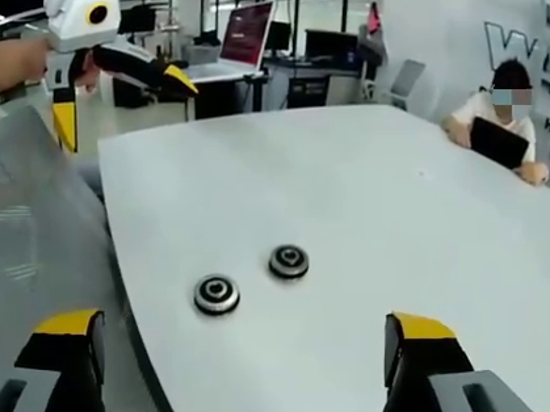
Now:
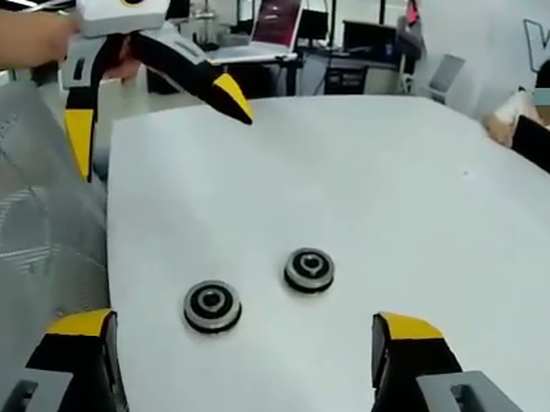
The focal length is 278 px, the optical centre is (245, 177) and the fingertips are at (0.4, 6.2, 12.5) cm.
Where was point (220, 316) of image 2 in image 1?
[223, 301]
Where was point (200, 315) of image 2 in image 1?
[207, 300]
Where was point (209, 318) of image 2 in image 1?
[215, 302]
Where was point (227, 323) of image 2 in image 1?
[230, 306]
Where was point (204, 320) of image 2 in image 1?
[210, 304]
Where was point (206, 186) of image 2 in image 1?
[189, 196]
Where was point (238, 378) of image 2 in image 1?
[243, 348]
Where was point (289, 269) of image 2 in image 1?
[273, 261]
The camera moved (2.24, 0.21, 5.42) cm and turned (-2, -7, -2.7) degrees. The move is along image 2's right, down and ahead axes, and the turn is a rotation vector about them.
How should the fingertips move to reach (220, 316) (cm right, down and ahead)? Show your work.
In image 1: (223, 301)
Lens distortion: large, but it mostly cancels out here
Without the rotation = (223, 301) rotated by (2, 7, 2.7) degrees = (252, 289)
Parallax in x = 252 - 220 = 32 px
Pixels from centre = 252 - 245 = 7 px
Depth = (focal length * move right - pixels from centre * move ahead) / parallax = (278 * 2.24 - 7 * 5.42) / 32 = (622.72 - 37.94) / 32 = 584.78 / 32 = 18.3 cm
Right of the camera ≈ -1.8 cm
Down from the camera ≈ 10.0 cm
From the fingertips = (right, down, depth) - fingertips = (-1.8, 10.0, 18.3) - (0.4, 6.2, 12.5) = (-2.2, 3.8, 5.8) cm
Between the fingers? no
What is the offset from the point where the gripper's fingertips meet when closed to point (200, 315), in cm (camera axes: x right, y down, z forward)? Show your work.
In image 1: (207, 300)
Lens distortion: large, but it mostly cancels out here
Without the rotation = (207, 300) rotated by (2, 7, 2.7) degrees = (236, 286)
Parallax in x = 236 - 200 = 36 px
Pixels from centre = 236 - 245 = -9 px
Depth = (focal length * move right - pixels from centre * move ahead) / parallax = (278 * 2.24 - (-9) * 5.42) / 36 = (622.72 - (-48.78)) / 36 = 671.5 / 36 = 18.7 cm
Right of the camera ≈ -3.4 cm
Down from the camera ≈ 10.2 cm
From the fingertips = (right, down, depth) - fingertips = (-3.4, 10.2, 18.7) - (0.4, 6.2, 12.5) = (-3.8, 4.0, 6.2) cm
Between the fingers? no
